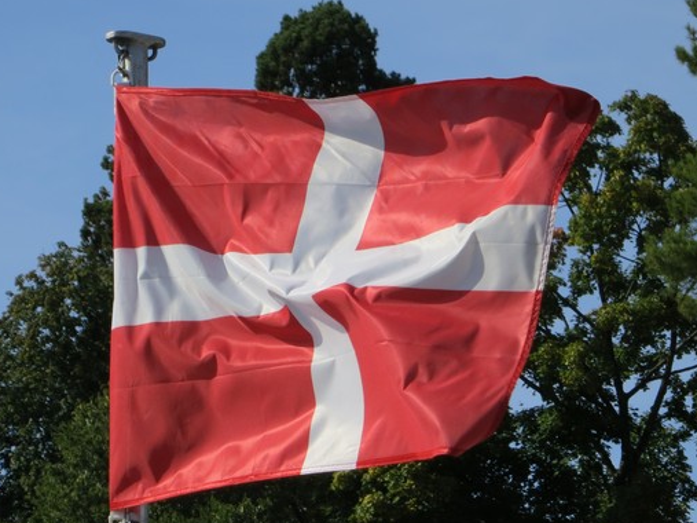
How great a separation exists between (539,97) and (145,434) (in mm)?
2971

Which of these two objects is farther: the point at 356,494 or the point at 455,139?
the point at 356,494

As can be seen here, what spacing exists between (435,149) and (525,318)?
127cm

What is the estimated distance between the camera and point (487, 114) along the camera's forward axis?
1072 centimetres

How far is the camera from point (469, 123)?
35.2 feet

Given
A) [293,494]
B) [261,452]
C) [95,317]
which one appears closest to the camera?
[261,452]

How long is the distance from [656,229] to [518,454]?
5.48 meters

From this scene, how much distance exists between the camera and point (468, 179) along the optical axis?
1060cm

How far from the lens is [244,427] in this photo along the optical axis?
1008 cm

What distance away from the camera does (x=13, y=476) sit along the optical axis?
4147cm

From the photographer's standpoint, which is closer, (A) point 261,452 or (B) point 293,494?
(A) point 261,452

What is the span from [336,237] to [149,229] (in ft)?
3.52

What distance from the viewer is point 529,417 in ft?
120

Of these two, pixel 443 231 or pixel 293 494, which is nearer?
pixel 443 231

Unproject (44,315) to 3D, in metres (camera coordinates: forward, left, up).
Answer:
(40.55, 6.67, -1.19)

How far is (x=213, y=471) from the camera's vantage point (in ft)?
32.7

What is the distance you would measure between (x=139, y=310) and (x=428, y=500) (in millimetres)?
24445

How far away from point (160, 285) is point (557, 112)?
2470 millimetres

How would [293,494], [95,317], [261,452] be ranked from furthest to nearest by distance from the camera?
[95,317]
[293,494]
[261,452]

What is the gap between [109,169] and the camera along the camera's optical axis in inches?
1721

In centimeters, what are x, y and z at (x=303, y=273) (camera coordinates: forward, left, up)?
(1050, 26, -7)

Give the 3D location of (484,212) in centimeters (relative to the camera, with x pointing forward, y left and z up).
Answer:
(1044, -77, 28)

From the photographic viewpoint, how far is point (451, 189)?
10609 millimetres
